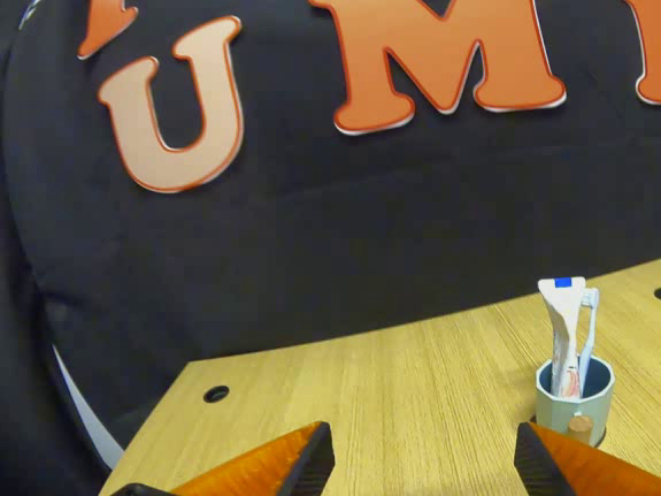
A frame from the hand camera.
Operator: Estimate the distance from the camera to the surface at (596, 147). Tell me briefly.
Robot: 452 mm.
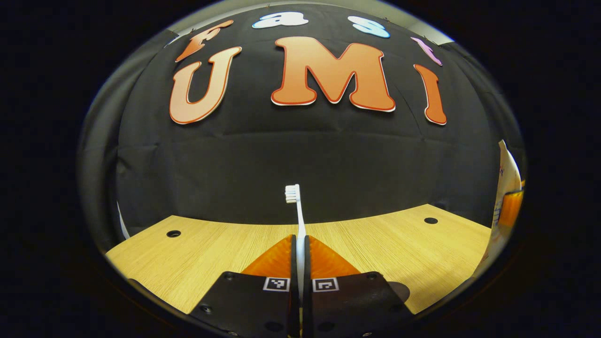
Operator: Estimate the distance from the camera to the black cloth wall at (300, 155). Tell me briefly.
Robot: 403 mm.
